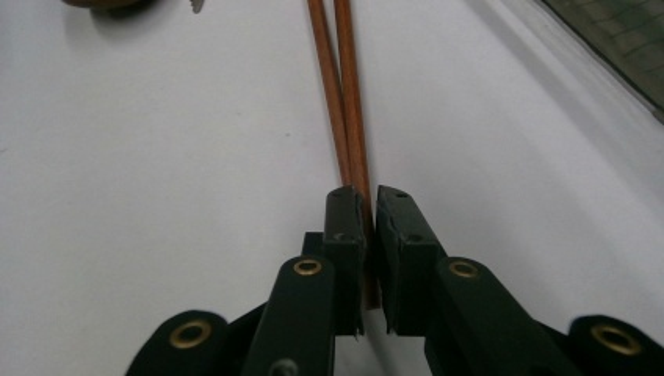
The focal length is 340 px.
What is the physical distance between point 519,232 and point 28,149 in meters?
0.183

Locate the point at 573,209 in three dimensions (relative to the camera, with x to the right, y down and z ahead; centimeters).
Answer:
(8.4, 0.7, 11.7)

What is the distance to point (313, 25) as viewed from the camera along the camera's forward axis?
0.496 feet

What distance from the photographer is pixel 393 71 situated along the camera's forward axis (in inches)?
5.62

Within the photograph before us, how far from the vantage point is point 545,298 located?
106 mm

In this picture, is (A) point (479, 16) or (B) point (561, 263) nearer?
(B) point (561, 263)

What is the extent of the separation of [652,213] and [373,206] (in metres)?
0.099

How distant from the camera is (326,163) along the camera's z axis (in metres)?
0.124

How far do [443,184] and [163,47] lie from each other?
5.23 inches

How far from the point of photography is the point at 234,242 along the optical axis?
0.376 feet

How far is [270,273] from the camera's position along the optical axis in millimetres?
110

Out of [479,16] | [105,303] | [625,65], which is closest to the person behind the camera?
[105,303]

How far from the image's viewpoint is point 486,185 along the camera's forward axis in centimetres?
12.1

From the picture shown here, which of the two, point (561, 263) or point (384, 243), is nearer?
point (384, 243)

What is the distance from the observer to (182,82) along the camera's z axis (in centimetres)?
14.2

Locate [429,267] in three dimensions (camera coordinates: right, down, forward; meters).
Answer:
(0.021, 0.016, 0.071)

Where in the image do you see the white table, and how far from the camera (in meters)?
(157, 195), 0.122 meters

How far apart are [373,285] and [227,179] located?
66 millimetres
